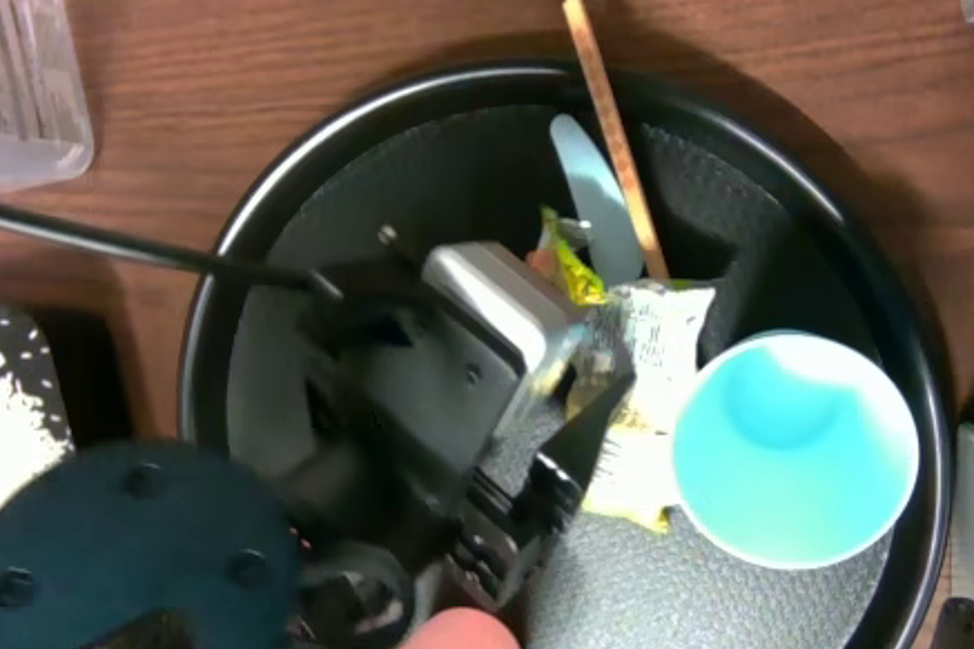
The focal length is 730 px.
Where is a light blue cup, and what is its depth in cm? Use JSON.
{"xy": [794, 436], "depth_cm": 29.7}
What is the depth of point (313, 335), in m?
0.220
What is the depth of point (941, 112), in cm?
27.1
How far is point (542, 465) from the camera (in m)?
0.240
